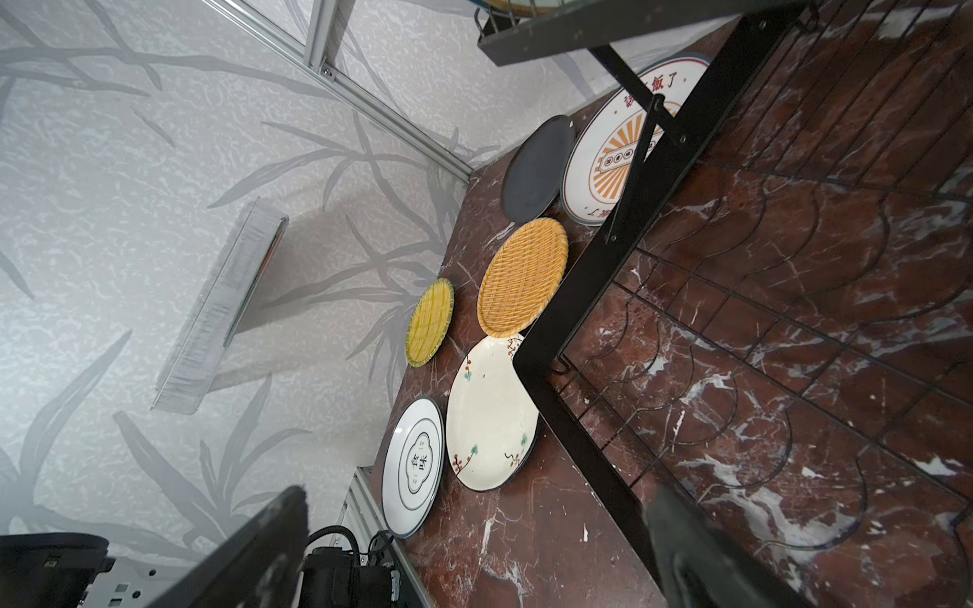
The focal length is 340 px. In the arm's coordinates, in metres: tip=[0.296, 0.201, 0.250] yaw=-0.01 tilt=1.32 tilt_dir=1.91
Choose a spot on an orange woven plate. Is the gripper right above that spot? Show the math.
Orange woven plate: pixel (522, 279)
Going straight down, the gripper lands at: (781, 553)
Error right in the picture ≈ -0.167 m
Error up in the picture ≈ 0.327 m
Picture right, in the arm's axes = (cos(yaw), sin(yaw)) = (cos(-0.01), sin(-0.01)) = (1.000, -0.010)
Picture up, in the arm's axes = (-sin(yaw), cos(yaw)) = (0.010, 1.000)
Move = error right · picture right + error up · picture up = -0.167 · (1.000, -0.010) + 0.327 · (0.010, 1.000) = (-0.164, 0.329) m
Goal = tip + move = (0.296, 0.201) + (-0.164, 0.329) = (0.132, 0.530) m
Length of the move = √((-0.164)² + 0.329²) = 0.368 m
Lined up (within 0.02 m)? 0.368 ≥ 0.02, so no
